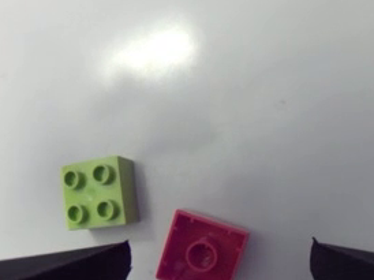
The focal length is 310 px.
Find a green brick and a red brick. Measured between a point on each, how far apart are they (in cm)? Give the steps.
Green brick: pixel (99, 193), depth ~ 13.4 cm
Red brick: pixel (202, 254), depth ~ 12.9 cm
Offset in the image plane ~ 5.4 cm
Depth offset = 13.4 - 12.9 = 0.5 cm
Distance = sqrt(offset in the image plane**2 + depth offset**2) = sqrt(5.4**2 + 0.5**2) = 5.4 cm
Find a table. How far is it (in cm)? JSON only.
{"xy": [207, 71], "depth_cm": 15.3}
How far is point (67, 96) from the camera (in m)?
0.159
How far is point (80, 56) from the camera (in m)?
0.161
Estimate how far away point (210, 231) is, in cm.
12.8
